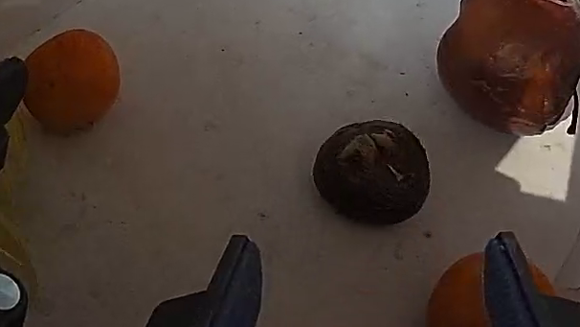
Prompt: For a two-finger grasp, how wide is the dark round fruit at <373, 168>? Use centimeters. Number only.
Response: 4.1

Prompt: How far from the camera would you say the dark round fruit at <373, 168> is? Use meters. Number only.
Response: 0.205

